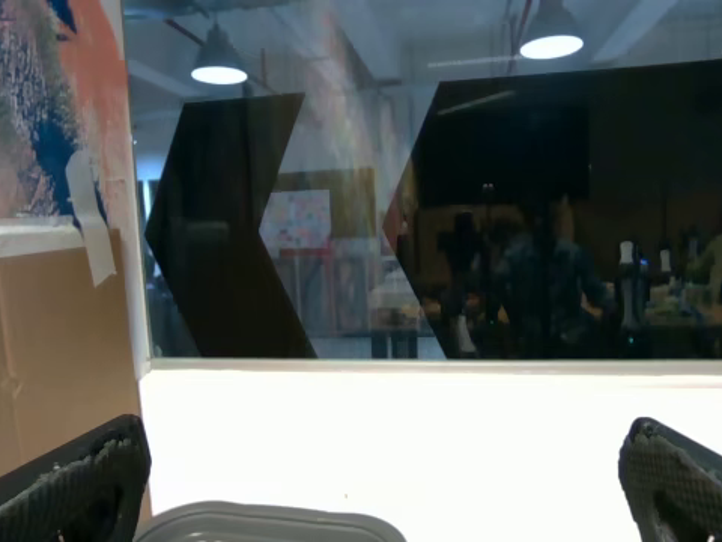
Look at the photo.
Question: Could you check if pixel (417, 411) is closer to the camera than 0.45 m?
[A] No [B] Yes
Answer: [A] No

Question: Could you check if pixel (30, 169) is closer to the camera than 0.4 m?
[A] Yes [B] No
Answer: [B] No

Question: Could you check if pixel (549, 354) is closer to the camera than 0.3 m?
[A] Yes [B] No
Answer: [B] No

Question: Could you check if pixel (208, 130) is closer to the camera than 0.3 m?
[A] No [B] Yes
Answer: [A] No

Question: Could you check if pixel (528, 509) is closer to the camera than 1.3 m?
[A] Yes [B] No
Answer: [A] Yes

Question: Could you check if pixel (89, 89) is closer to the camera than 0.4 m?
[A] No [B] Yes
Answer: [A] No

